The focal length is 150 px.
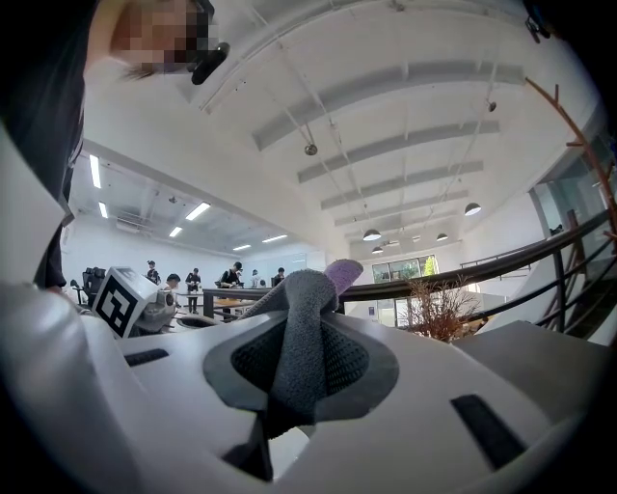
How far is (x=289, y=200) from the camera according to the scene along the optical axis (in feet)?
11.365

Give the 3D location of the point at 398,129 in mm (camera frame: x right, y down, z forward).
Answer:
(1984, -2381, 2326)

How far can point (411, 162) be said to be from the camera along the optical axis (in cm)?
313.9

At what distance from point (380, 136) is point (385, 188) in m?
1.879

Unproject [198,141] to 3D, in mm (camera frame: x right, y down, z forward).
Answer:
(-1463, -1374, 1488)

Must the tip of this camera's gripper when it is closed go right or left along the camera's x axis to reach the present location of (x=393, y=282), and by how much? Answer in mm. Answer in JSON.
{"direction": "right", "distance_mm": 444}

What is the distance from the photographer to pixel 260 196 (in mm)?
2531

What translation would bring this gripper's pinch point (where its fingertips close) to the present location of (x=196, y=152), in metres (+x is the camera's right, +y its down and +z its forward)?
(-1.420, -1.218, 1.363)

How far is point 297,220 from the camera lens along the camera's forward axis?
360.2 centimetres

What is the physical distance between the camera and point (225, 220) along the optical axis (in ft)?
18.609

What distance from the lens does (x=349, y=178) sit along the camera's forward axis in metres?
3.924

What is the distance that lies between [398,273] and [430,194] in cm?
391.7

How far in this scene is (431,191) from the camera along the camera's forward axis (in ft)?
13.313

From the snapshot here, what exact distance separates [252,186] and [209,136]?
1.059 meters

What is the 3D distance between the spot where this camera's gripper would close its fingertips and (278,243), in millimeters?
6408

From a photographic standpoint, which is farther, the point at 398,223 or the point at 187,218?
the point at 398,223

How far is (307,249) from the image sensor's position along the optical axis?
5.855 m

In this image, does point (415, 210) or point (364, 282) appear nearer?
point (415, 210)

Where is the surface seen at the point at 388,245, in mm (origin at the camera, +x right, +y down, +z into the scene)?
(4017, 180, 6520)

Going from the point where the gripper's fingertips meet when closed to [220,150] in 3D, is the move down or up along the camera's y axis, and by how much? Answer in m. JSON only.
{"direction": "up", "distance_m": 1.432}

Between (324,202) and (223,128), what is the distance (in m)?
3.777

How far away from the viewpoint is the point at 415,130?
2.267 metres

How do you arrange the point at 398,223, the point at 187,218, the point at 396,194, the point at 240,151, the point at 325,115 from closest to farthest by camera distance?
1. the point at 325,115
2. the point at 240,151
3. the point at 187,218
4. the point at 396,194
5. the point at 398,223

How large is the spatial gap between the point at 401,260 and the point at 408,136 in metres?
5.655

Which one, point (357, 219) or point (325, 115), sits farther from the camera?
point (357, 219)

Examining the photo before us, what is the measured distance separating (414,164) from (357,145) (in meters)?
1.874

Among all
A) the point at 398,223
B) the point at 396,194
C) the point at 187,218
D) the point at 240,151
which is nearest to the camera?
the point at 240,151
